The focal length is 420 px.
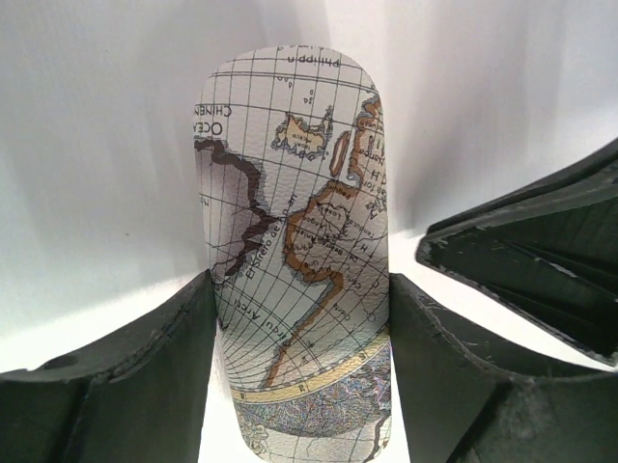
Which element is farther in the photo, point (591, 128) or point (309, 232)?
point (591, 128)

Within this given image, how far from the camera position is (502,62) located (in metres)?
0.196

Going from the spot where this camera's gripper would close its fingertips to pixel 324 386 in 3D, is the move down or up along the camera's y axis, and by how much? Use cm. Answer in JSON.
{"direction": "down", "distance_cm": 3.4}

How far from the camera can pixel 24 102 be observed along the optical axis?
12.5 cm

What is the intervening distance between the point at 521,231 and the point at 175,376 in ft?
0.421

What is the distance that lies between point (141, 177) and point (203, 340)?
0.199 ft

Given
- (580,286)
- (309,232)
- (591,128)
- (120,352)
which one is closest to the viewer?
(120,352)

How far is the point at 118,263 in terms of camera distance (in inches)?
5.75

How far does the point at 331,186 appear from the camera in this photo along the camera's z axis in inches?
4.84

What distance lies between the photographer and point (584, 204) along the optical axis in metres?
0.138

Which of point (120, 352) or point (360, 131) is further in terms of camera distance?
point (360, 131)

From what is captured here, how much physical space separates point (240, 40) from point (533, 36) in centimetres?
14.5

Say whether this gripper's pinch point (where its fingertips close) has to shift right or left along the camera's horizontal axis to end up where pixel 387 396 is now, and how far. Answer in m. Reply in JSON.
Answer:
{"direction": "right", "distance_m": 0.030}

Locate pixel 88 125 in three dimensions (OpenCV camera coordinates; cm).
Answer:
(-7.1, -3.4, 13.3)

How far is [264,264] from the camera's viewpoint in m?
0.128

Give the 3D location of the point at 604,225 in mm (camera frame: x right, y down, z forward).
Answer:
(99, -2, 138)

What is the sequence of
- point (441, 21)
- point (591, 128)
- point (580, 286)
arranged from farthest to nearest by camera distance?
point (591, 128) > point (441, 21) > point (580, 286)

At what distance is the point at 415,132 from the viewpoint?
185 mm

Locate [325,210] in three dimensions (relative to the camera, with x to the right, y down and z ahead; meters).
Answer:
(0.005, -0.006, 0.124)

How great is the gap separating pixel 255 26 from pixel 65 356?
0.121 m

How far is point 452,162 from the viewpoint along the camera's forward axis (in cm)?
19.7

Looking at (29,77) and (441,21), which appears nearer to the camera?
(29,77)

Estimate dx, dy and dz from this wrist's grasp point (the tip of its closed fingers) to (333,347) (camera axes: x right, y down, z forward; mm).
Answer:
(10, 20, -12)

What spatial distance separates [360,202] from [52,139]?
0.098 m

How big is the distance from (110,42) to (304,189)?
0.254 ft

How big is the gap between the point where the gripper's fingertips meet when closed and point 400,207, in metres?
0.067

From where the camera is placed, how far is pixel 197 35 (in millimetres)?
140
